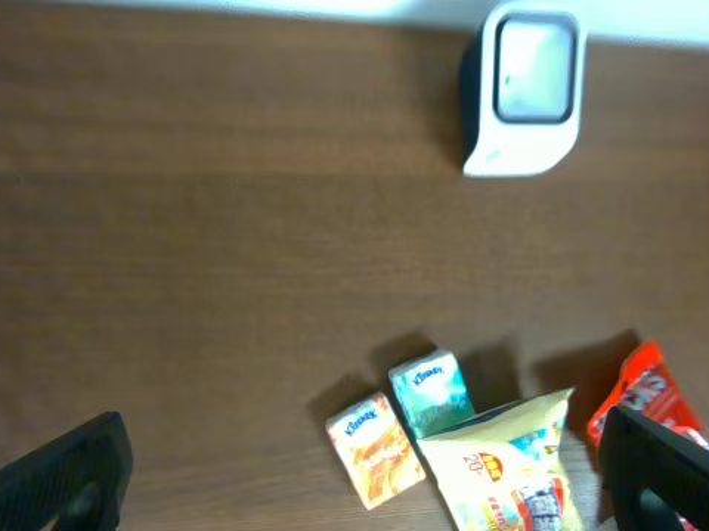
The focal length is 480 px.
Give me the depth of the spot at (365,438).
Around 38 centimetres.

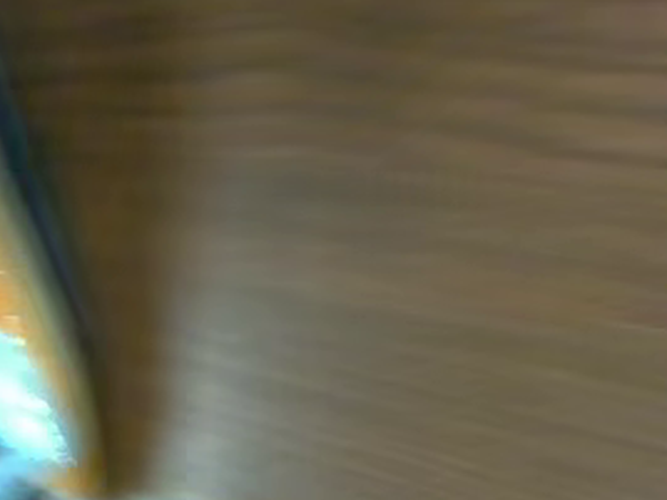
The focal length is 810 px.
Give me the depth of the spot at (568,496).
Around 15 centimetres.

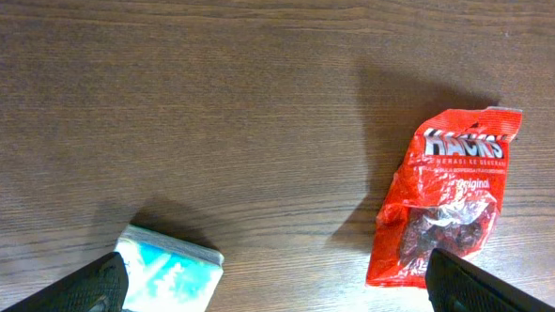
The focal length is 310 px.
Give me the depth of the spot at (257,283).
Around 25 centimetres.

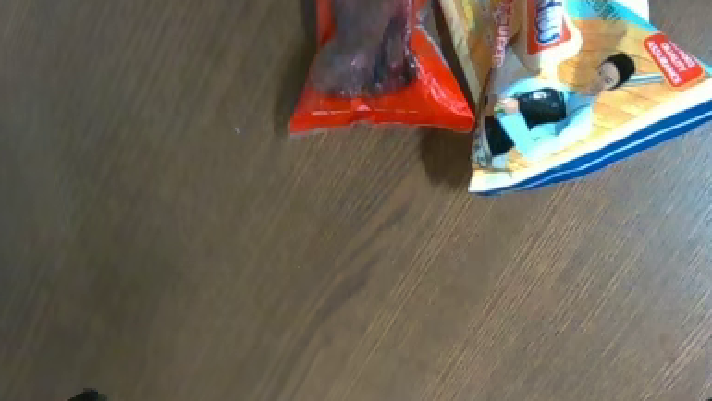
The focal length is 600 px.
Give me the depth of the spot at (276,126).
Around 38 centimetres.

